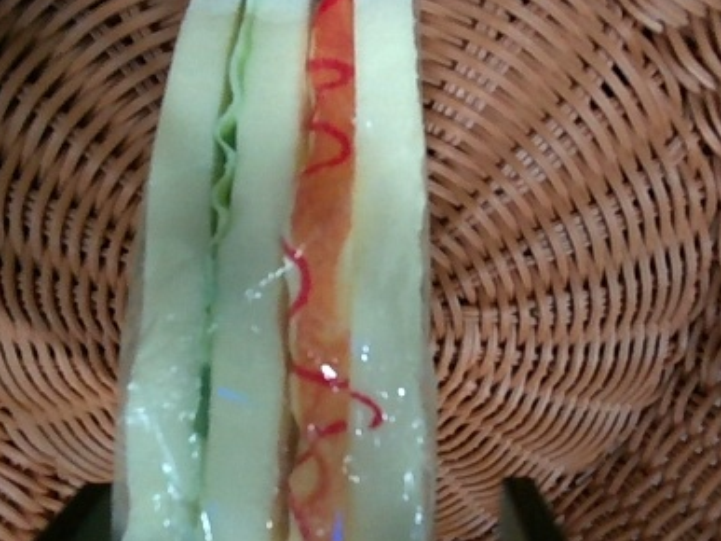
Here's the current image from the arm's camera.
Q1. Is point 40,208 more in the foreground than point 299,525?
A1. No

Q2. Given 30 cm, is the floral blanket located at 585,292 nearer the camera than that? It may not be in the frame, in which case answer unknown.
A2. unknown

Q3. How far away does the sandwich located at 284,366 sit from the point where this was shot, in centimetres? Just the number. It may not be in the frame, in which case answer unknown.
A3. 12.4

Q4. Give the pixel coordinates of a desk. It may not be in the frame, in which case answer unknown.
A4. unknown

